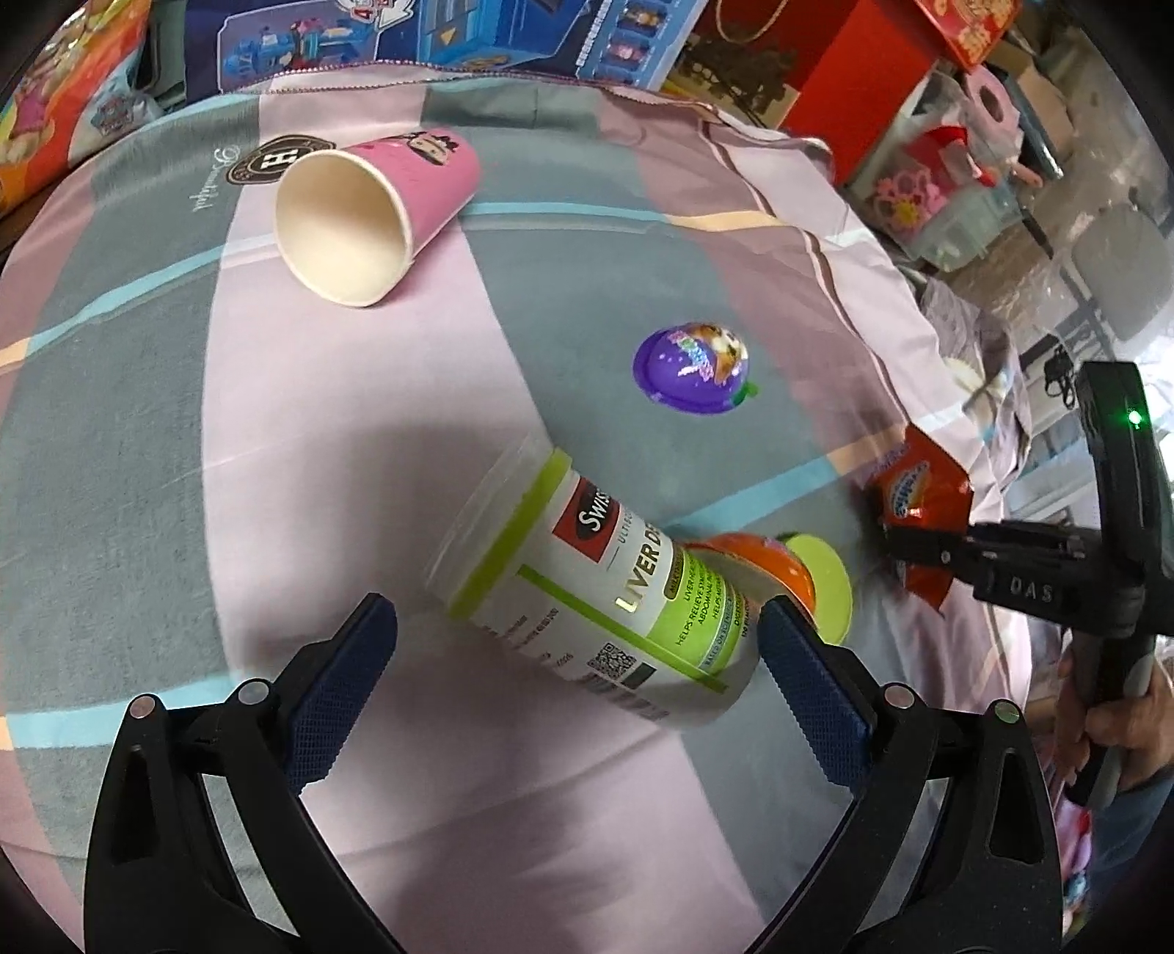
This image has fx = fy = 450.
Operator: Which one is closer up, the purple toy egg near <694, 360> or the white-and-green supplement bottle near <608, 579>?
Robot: the white-and-green supplement bottle
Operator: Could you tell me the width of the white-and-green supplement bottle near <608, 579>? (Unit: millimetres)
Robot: 45 millimetres
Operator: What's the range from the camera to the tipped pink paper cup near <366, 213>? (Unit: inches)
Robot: 6.5 inches
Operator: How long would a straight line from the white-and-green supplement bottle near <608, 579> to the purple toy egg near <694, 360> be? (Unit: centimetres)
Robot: 12.6 centimetres
